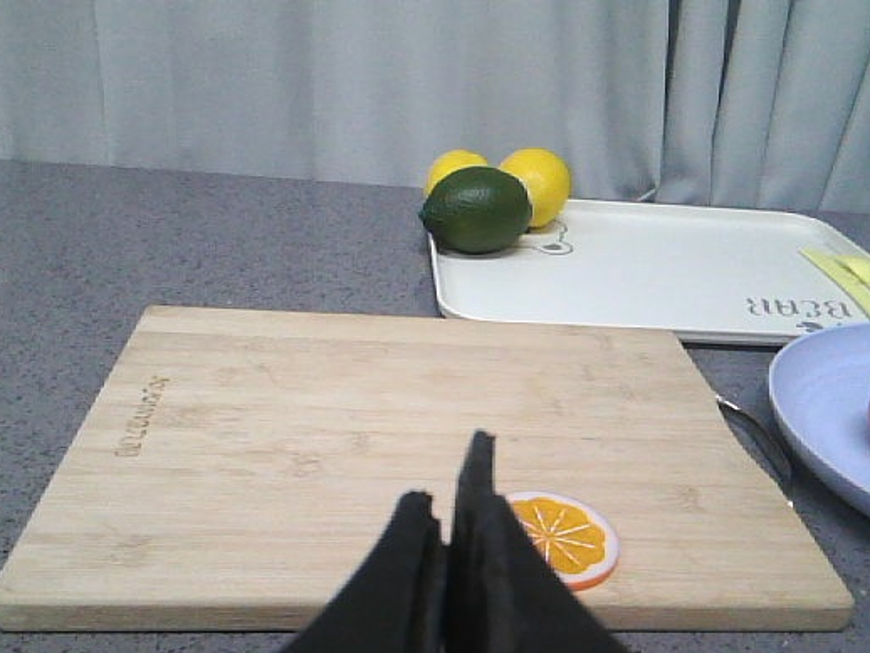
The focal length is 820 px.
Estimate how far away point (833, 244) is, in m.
0.75
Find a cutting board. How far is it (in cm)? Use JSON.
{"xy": [249, 445], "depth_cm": 38.6}
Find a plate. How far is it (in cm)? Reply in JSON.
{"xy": [823, 376], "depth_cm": 49.9}
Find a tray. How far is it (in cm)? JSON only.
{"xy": [701, 272], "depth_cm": 67.2}
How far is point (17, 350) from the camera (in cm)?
47.5
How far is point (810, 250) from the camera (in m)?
0.73
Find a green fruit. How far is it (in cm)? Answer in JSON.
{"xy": [477, 210], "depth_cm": 62.2}
